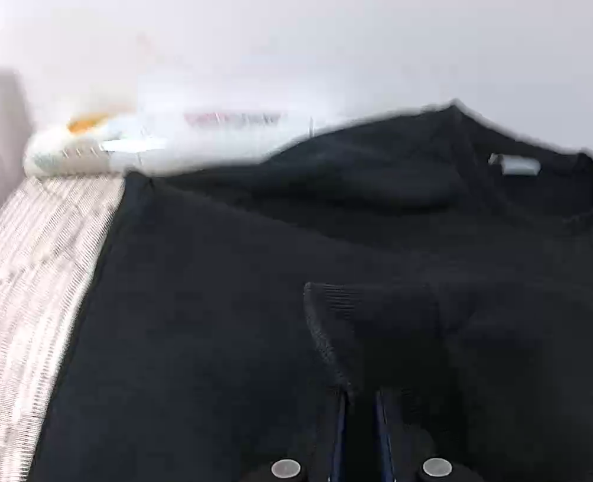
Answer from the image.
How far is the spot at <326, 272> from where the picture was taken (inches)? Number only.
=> 7.6
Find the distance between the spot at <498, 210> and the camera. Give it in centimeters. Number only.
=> 24.4
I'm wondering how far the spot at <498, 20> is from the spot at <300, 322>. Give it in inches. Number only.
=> 11.0
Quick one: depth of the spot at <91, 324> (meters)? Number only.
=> 0.165
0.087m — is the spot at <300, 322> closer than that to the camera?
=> No
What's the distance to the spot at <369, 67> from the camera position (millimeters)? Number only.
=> 266
